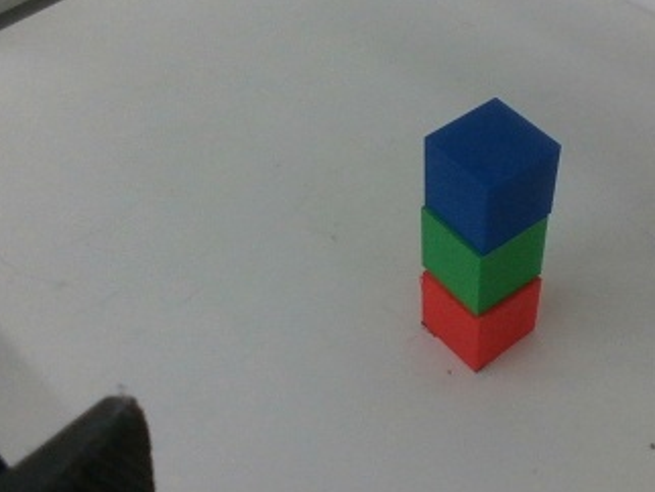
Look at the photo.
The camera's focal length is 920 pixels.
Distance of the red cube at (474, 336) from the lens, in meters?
0.526m
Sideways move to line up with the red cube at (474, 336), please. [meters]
0.045m right
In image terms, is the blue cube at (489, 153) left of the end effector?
No
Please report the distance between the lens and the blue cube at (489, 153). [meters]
0.454m
